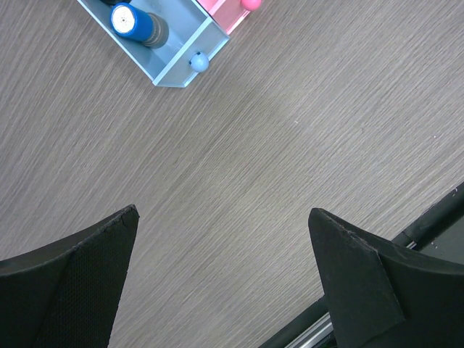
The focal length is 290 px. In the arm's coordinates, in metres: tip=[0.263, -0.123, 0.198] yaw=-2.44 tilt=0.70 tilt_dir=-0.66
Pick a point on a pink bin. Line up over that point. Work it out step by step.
Pink bin: at (228, 12)
Spot straight below the gripper: (255, 160)
Offset right in the image ≈ -0.023 m
Offset up in the image ≈ 0.142 m
Image right, in the arm's axes = (cos(yaw), sin(yaw)) = (cos(-2.44), sin(-2.44)) = (-0.764, -0.645)
Image up, in the arm's axes = (-sin(yaw), cos(yaw)) = (0.645, -0.764)
Move = offset right × image right + offset up × image up = -0.023 × (-0.764, -0.645) + 0.142 × (0.645, -0.764) = (0.109, -0.094) m
Target = tip + move = (0.263, -0.123) + (0.109, -0.094) = (0.372, -0.217) m
Distance to move = √(0.109² + (-0.094)²) = 0.144 m
Lined up before the move (within 0.02 m)? 0.144 ≥ 0.02, so no
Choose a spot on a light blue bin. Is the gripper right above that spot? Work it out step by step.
Light blue bin: at (196, 32)
Spot straight below the gripper: (255, 160)
Offset right in the image ≈ -0.044 m
Offset up in the image ≈ 0.117 m
Image right, in the arm's axes = (cos(yaw), sin(yaw)) = (cos(-2.44), sin(-2.44)) = (-0.764, -0.645)
Image up, in the arm's axes = (-sin(yaw), cos(yaw)) = (0.645, -0.764)
Move = offset right × image right + offset up × image up = -0.044 × (-0.764, -0.645) + 0.117 × (0.645, -0.764) = (0.109, -0.061) m
Target = tip + move = (0.263, -0.123) + (0.109, -0.061) = (0.372, -0.184) m
Distance to move = √(0.109² + (-0.061)²) = 0.125 m
Lined up (within 0.02 m)? 0.125 ≥ 0.02, so no
